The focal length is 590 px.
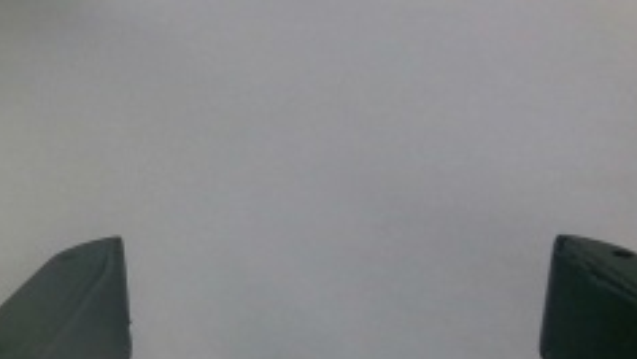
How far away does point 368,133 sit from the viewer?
8.33 inches

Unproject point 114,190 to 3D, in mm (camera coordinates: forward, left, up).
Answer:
(195, 69, -4)

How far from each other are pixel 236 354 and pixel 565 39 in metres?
0.188

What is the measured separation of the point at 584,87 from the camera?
0.227 metres

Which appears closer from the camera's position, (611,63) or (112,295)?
(112,295)

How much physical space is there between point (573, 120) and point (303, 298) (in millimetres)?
120

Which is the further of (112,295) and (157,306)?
(157,306)

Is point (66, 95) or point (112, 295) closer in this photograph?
point (112, 295)

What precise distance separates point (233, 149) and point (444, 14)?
119 millimetres

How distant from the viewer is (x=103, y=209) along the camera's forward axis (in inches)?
7.43

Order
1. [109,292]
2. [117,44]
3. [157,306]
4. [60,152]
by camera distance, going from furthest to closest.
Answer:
[117,44], [60,152], [157,306], [109,292]

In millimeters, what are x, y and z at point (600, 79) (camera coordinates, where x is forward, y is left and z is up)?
(230, -105, 37)

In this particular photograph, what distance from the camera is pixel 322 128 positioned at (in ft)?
0.704

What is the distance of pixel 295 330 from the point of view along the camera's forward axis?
0.156 meters

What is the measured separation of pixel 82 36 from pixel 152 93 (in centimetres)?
5.9

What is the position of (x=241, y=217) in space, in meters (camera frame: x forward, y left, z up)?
(0.185, 0.025, -0.012)

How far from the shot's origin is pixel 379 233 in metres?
0.179

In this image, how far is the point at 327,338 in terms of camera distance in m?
0.154

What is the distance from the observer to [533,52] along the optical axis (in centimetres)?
24.4

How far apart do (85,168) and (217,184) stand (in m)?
0.049

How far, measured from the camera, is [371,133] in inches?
8.33

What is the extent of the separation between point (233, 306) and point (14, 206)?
88mm

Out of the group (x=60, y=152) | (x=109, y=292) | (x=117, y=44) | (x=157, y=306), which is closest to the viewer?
(x=109, y=292)
